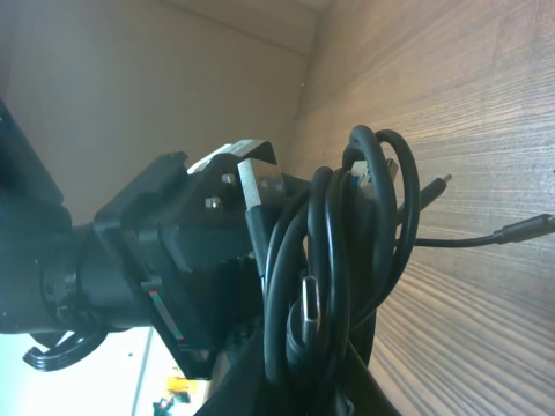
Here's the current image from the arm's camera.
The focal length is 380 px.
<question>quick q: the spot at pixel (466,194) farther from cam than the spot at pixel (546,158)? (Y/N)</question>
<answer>Y.</answer>
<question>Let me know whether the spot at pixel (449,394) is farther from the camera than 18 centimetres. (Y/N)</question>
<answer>Y.</answer>
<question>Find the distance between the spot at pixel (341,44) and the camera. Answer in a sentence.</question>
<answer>The spot at pixel (341,44) has a depth from the camera of 68.4 centimetres.</answer>
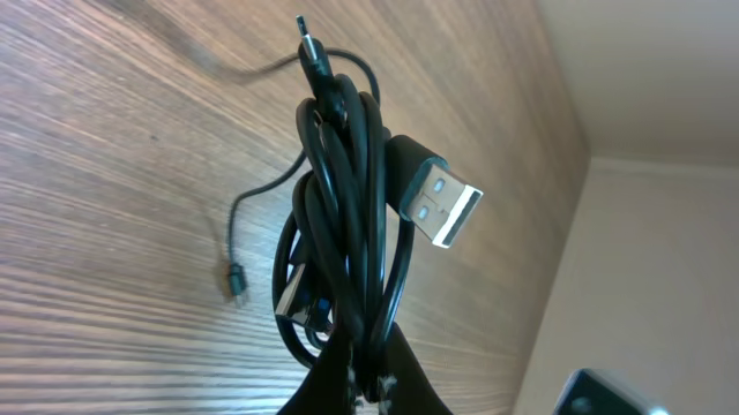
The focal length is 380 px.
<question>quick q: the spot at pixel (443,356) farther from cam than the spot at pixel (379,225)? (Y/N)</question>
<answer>Y.</answer>
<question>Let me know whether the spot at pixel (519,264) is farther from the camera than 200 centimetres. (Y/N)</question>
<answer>N.</answer>
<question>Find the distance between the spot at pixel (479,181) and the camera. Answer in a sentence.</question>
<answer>The spot at pixel (479,181) has a depth from the camera of 51.7 centimetres.</answer>
